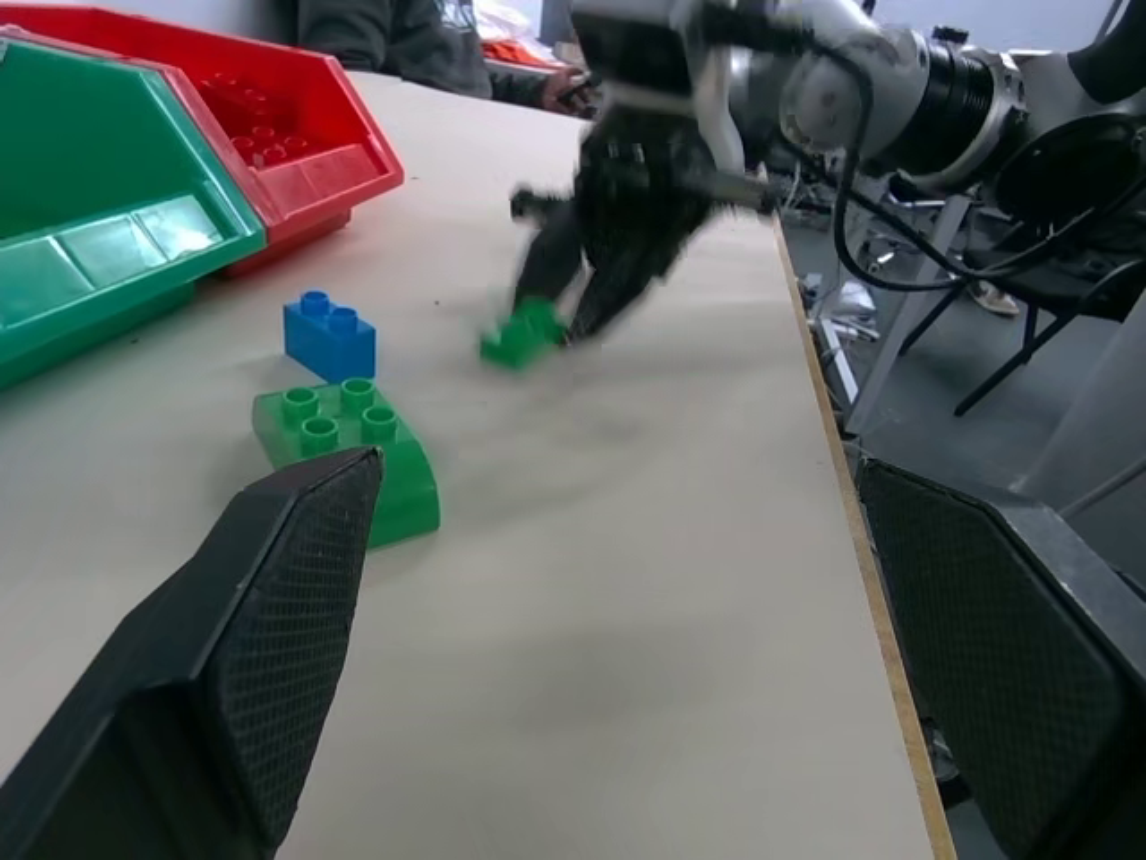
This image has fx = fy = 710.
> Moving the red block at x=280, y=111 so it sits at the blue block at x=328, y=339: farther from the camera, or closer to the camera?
Closer
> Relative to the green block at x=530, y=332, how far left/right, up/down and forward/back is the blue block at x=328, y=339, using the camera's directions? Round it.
Left: 7 cm, then down: 0 cm, then back: 0 cm
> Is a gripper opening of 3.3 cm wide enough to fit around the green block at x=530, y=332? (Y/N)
Y
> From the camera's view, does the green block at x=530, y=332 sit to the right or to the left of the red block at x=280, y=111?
Right
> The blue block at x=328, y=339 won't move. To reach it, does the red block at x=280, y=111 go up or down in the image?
Down
